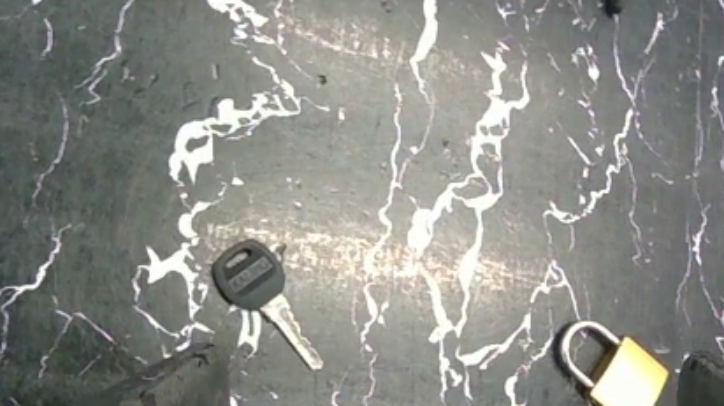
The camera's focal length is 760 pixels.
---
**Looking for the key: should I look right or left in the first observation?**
Left.

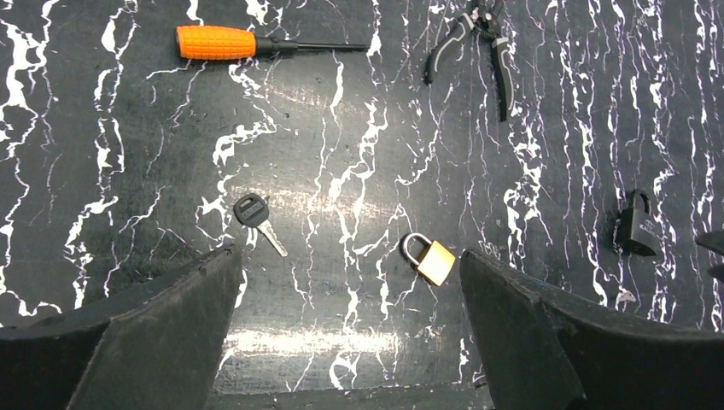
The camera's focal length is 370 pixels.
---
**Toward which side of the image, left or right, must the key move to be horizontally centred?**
Right.

